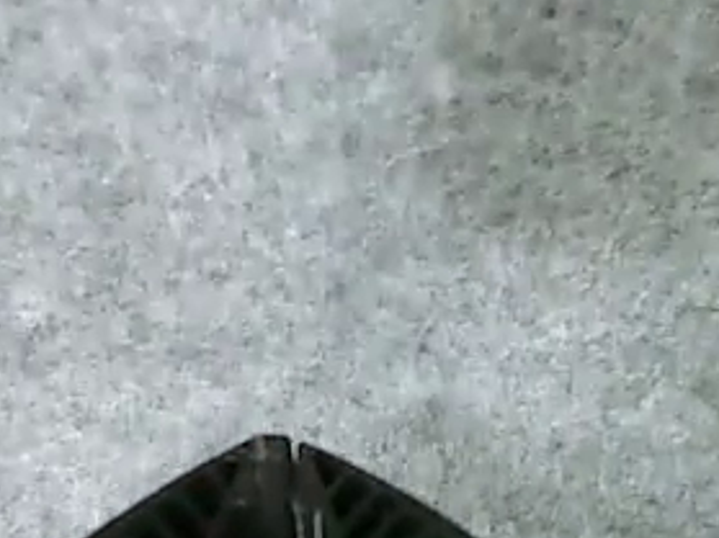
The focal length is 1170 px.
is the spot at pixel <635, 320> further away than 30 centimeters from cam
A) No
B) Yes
A) No
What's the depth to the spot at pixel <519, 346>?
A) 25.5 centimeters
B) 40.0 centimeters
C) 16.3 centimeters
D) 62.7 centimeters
C) 16.3 centimeters
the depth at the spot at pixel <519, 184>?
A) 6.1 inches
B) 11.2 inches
A) 6.1 inches
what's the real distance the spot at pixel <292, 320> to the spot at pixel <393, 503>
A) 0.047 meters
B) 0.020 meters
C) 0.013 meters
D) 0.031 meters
A) 0.047 meters
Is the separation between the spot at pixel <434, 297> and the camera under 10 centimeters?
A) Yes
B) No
B) No
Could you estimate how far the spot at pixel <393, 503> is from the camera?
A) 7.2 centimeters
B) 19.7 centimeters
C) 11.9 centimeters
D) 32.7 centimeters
C) 11.9 centimeters
